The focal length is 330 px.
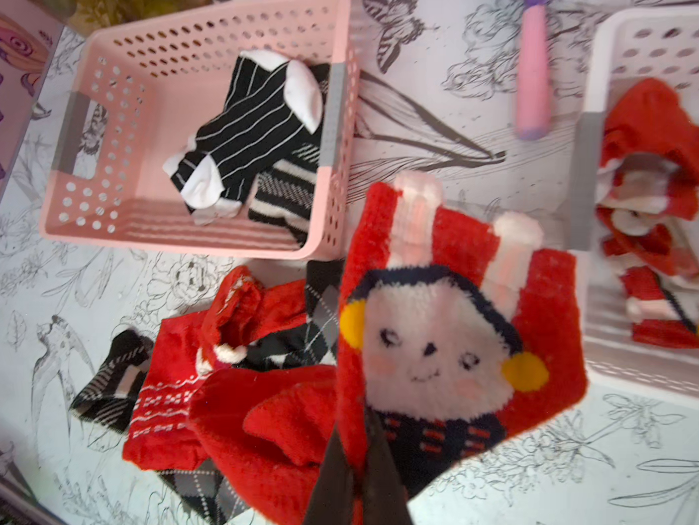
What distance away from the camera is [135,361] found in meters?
0.358

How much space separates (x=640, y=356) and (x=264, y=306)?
28.1cm

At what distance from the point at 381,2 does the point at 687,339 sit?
0.378m

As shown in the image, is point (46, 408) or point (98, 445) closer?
point (98, 445)

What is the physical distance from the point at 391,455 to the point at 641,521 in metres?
0.267

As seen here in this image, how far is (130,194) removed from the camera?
15.56 inches

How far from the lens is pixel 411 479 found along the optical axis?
86 mm

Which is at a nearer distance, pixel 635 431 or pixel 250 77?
pixel 635 431

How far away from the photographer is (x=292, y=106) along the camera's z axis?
30.2 centimetres

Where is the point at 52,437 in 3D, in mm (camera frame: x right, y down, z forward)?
(-332, 181, 391)

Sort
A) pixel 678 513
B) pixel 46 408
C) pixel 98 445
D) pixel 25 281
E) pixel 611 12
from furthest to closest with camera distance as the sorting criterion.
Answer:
pixel 25 281, pixel 46 408, pixel 98 445, pixel 611 12, pixel 678 513

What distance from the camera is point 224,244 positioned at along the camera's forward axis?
13.93 inches

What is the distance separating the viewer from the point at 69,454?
38.0 centimetres

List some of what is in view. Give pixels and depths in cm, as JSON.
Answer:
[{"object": "red sock", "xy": [444, 344], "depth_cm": 8.6}]

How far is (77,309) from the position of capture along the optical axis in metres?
0.408

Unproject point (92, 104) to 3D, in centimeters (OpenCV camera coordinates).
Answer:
(-27.1, -15.6, 35.0)

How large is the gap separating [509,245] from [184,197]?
0.354 metres

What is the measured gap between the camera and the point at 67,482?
0.376m
